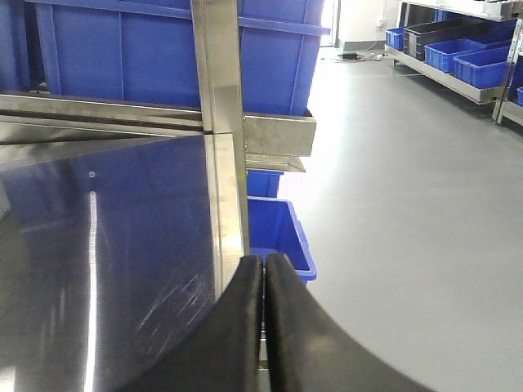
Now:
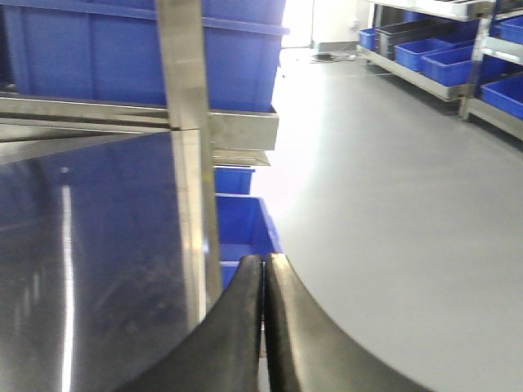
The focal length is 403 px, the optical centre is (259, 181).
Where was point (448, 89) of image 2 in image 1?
[480, 91]
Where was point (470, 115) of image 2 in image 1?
[504, 119]
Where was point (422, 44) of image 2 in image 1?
[453, 44]
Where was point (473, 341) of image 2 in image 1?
[509, 358]
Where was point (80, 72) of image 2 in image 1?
[112, 72]
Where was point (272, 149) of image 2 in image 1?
[308, 155]
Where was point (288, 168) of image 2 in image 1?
[313, 170]
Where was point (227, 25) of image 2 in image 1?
[264, 24]
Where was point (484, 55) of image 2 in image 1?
[519, 57]
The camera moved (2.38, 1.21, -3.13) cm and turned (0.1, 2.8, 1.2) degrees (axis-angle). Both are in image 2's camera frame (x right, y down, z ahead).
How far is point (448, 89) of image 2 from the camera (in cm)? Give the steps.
Match in image 1: (480, 91)
Lens distortion: small
With the camera's turn undone = (480, 91) rotated by (-0.1, -2.8, -1.2) degrees = (453, 90)
Shift in x = 453 - 448 = 5 px, too small to triangulate
Depth ≈ 291.3 cm
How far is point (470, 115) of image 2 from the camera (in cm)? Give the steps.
Match in image 1: (504, 119)
Lens distortion: small
With the camera's turn undone = (504, 119) rotated by (-0.1, -2.8, -1.2) degrees = (476, 117)
Shift in x = 476 - 470 = 6 px, too small to triangulate
Depth ≈ 294.2 cm
